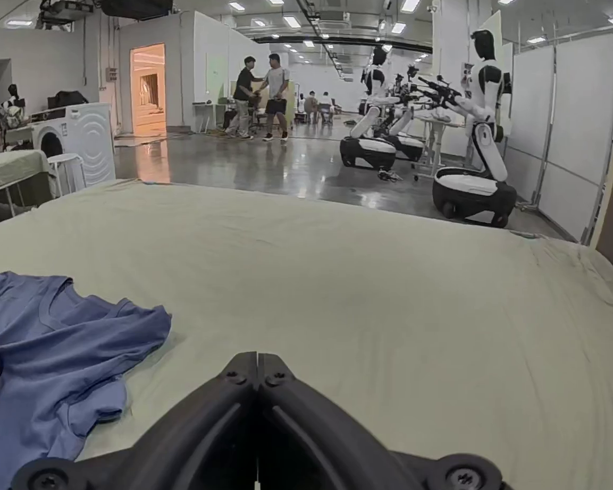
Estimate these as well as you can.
How far does the camera sit from point <283, 246>? Give it in metres.
Answer: Approx. 0.65 meters
what is distance between point <308, 22> and point <446, 17>
Give it in metres.
Answer: Approx. 4.04 meters
checking depth order, point <446, 17> or point <308, 22> nearer the camera?
Answer: Point <446, 17>
Give me the range from the camera to point <61, 74>. Give it in metres.
Answer: Approx. 4.66 meters
What's the depth of point <469, 71> in this frame? Give it in metres.
Answer: Approx. 4.51 meters
